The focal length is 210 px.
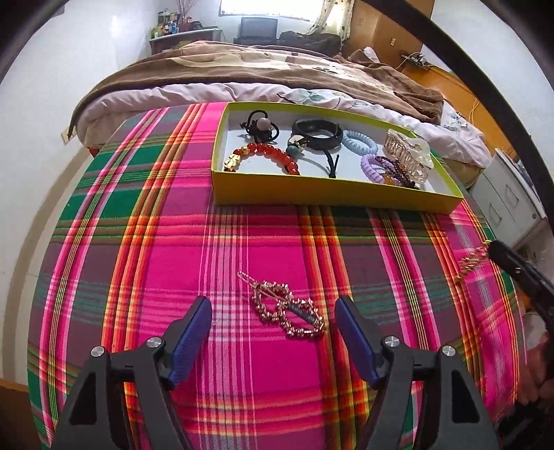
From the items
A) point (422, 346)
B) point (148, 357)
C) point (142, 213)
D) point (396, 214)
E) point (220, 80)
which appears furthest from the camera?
point (220, 80)

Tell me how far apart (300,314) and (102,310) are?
0.137 m

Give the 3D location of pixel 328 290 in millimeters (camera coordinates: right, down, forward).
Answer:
(36, 33, 138)

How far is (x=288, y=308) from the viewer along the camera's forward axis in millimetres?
127

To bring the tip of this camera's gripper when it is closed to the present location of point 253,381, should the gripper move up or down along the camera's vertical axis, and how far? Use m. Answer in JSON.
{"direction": "down", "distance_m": 0.044}

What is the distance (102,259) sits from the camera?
0.415 feet

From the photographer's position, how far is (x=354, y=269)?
150 mm

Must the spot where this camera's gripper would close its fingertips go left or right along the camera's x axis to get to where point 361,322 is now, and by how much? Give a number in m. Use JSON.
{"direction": "right", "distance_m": 0.040}

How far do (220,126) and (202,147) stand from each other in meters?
0.041

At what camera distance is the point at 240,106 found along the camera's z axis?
22.5cm

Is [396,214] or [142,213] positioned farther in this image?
[396,214]

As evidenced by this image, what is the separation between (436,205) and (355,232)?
0.397 feet

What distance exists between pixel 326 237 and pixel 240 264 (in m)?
0.069

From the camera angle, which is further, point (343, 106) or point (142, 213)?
point (343, 106)

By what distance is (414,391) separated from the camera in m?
0.099

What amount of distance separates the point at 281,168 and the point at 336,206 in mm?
65

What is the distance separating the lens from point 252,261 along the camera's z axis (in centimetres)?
14.4

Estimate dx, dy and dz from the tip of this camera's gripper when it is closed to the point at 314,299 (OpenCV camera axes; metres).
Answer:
(0.026, 0.003, 0.004)

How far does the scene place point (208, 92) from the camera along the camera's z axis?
0.468m

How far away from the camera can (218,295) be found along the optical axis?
128 millimetres

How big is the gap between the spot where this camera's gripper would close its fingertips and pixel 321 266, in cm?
4.1

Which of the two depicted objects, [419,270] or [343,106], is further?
[343,106]

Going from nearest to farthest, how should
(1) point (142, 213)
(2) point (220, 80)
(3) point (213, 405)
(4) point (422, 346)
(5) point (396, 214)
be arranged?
(3) point (213, 405), (4) point (422, 346), (1) point (142, 213), (5) point (396, 214), (2) point (220, 80)

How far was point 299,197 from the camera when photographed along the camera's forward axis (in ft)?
0.545

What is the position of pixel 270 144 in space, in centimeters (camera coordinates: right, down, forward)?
(-0.4, -10.9, 22.1)

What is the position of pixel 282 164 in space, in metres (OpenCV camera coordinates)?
(0.007, -0.076, 0.201)

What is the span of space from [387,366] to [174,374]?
80 mm
